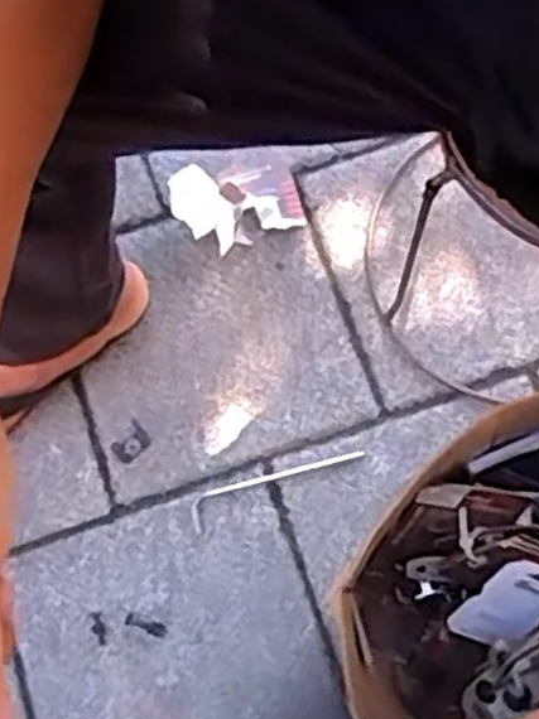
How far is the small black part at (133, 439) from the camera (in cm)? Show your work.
Edges: (144, 429), (117, 460)
True span ≈ 3.7 cm
Apparent span = √((144 − 117)² + (460 − 429)²) = 41 px
Focal length ≈ 990 px
Distance = focal length × true span / apparent span = 990 × 3.7 / 41 = 89.3 cm
